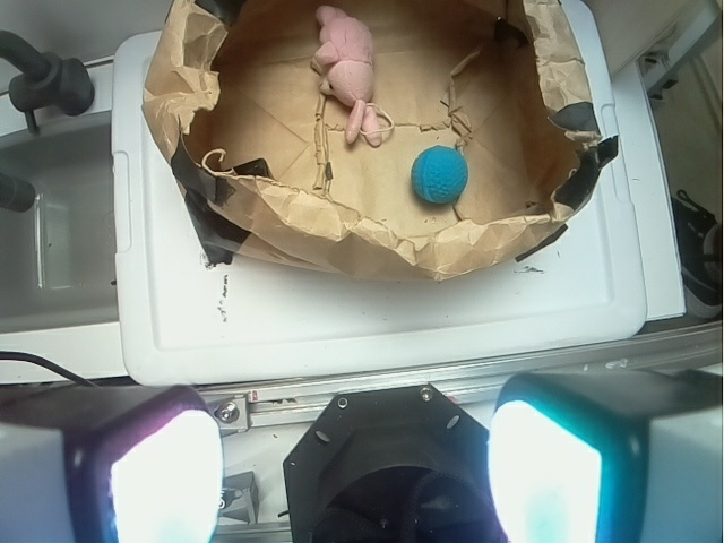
1. Quick check: width of the blue ball? Report lengths in mm. Roughly is fine.
The blue ball has a width of 40 mm.
2. Give me the range from the camera to the blue ball. Report lengths in mm. Roughly is fine.
The camera is separated from the blue ball by 263 mm.
